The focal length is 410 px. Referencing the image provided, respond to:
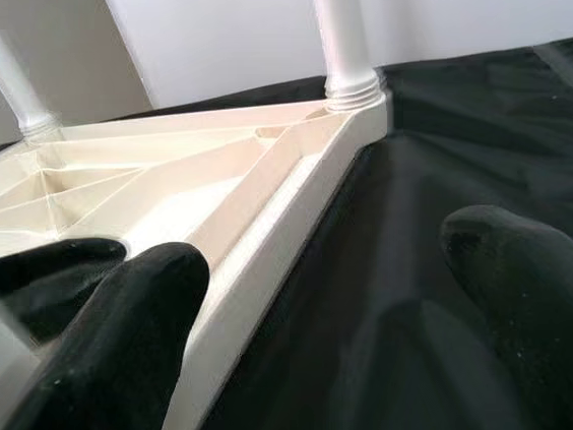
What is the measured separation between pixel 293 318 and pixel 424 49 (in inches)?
14.22

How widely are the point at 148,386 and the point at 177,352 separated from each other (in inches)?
0.47

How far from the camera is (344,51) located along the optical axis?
316mm

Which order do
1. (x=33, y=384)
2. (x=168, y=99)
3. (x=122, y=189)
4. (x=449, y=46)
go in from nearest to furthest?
(x=33, y=384) < (x=122, y=189) < (x=449, y=46) < (x=168, y=99)

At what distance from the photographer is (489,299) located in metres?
0.082

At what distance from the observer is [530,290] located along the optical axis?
70 mm

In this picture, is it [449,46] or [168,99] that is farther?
[168,99]

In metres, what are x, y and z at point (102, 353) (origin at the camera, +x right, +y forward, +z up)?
(-0.028, 0.063, -0.021)

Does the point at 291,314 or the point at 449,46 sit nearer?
the point at 291,314

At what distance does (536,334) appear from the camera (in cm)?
6.8

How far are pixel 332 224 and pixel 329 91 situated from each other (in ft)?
0.446

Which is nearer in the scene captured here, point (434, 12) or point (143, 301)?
point (143, 301)

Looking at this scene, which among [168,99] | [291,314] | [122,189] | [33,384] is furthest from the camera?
[168,99]

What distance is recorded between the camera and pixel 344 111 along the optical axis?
316mm

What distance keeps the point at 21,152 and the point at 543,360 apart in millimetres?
521

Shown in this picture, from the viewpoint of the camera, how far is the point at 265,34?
497 mm

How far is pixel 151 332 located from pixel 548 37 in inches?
17.93

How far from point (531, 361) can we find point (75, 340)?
75 mm

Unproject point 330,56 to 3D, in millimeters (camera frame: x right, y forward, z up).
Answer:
(35, 320, 125)

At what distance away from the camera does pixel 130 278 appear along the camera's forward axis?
0.077 metres

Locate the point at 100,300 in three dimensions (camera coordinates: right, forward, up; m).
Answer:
(-0.032, 0.071, -0.015)

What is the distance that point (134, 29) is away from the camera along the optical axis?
1.856 ft

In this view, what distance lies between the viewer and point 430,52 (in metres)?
0.431
